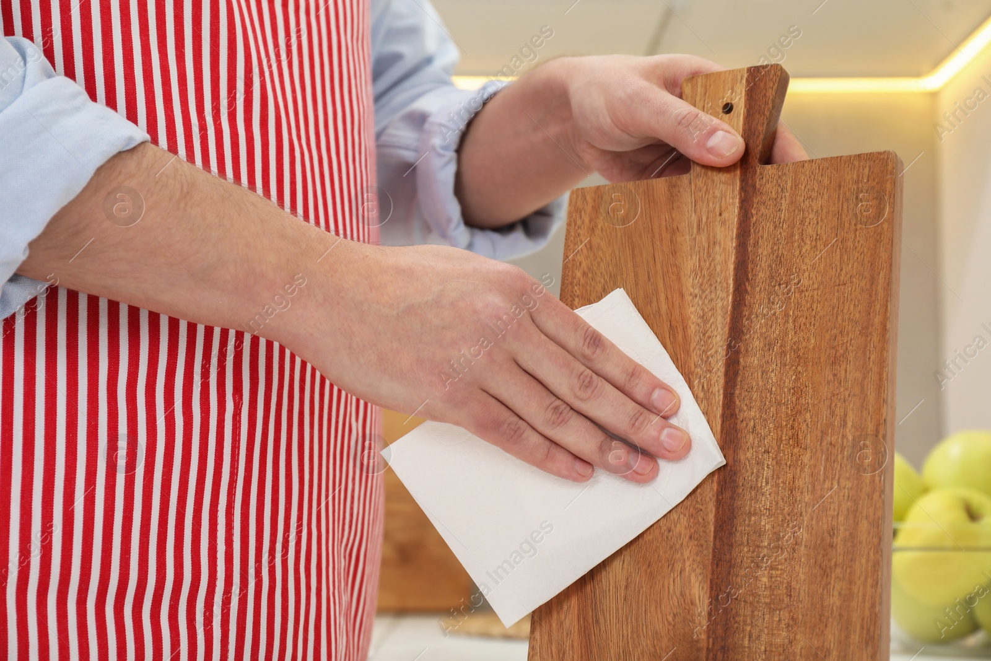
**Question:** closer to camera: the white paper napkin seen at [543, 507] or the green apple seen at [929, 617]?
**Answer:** the white paper napkin

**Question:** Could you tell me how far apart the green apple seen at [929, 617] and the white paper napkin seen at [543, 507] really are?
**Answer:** about 0.243 m

